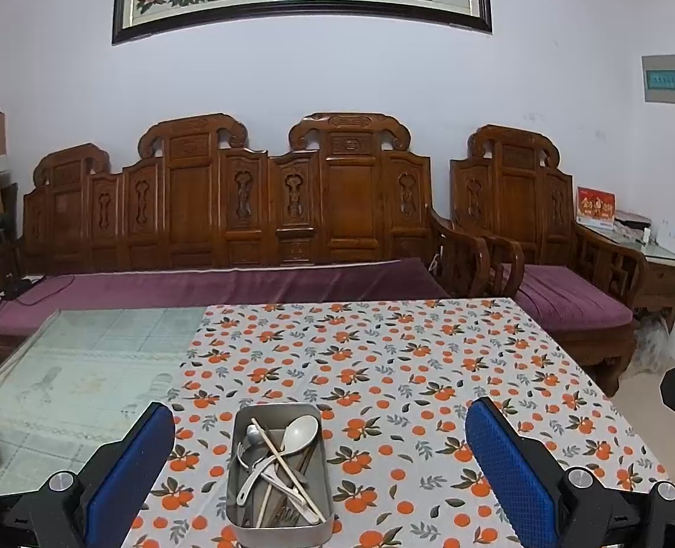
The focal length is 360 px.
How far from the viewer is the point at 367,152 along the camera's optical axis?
152.3cm

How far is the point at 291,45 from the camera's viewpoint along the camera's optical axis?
1.382 metres

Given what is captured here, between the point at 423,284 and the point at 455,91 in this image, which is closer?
the point at 423,284

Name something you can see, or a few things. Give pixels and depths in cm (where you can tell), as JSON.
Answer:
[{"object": "carved wooden sofa", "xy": [262, 230], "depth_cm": 152.9}, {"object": "pale spoon", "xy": [297, 431], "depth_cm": 49.4}, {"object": "orange-patterned tablecloth", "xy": [380, 372], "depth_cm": 66.7}, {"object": "metal tray", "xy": [257, 533], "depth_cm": 30.9}, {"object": "armchair", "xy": [557, 266], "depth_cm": 155.4}, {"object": "glass-topped table", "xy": [85, 366]}]

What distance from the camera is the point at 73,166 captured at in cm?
141.9

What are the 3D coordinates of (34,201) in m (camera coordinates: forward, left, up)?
(1.426, 1.621, 0.435)

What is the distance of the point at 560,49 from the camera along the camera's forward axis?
138.4 centimetres

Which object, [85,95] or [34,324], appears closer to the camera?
[34,324]

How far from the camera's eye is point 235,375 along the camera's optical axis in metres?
0.647

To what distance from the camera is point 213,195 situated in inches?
59.21

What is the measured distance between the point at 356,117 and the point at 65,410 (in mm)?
1479

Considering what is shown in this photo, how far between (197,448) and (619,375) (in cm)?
162.5

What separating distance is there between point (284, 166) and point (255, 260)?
0.428m

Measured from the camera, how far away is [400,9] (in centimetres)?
132.7

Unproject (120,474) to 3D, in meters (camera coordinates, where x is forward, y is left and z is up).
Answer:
(0.070, 0.055, -0.050)

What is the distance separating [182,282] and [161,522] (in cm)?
113.7

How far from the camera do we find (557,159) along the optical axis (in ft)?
5.068
